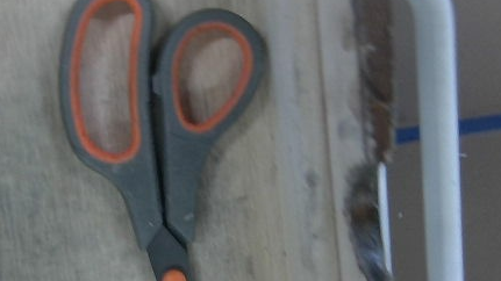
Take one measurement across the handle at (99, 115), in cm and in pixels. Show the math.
True size ≈ 3.2 cm
Edges: (63, 117), (148, 113)
Apparent size = √((148 - 63)² + (117 - 113)²) = 85 px
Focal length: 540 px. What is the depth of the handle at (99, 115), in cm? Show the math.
Depth = focal length · true size / apparent size = 540 · 3.2 / 85 = 20.3 cm
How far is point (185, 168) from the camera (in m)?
0.21
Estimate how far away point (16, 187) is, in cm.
21.4
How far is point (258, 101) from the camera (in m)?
0.22
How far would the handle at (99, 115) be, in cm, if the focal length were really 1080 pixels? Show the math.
Depth = focal length · true size / apparent size = 1080 · 3.2 / 85 = 40.7 cm
